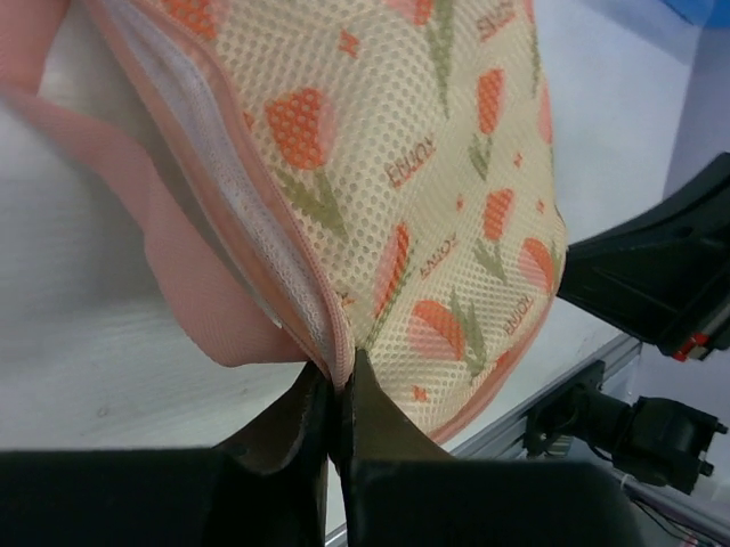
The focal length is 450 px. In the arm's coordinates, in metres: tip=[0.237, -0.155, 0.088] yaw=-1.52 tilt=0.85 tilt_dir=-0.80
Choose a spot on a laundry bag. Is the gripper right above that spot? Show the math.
Laundry bag: pixel (434, 171)
Spot straight below the gripper: (235, 285)
Offset right in the image ≈ 0.041 m
Offset up in the image ≈ 0.056 m
Image right, in the arm's axes = (cos(yaw), sin(yaw)) = (cos(-1.52), sin(-1.52)) = (0.051, -0.999)
Image up, in the arm's axes = (-sin(yaw), cos(yaw)) = (0.999, 0.051)
Move = offset right × image right + offset up × image up = 0.041 × (0.051, -0.999) + 0.056 × (0.999, 0.051) = (0.058, -0.038) m
New position = tip + move = (0.237, -0.155) + (0.058, -0.038) = (0.295, -0.193) m
Length of the move = √(0.058² + (-0.038)²) = 0.069 m
Lined up (within 0.02 m)? 0.069 ≥ 0.02, so no
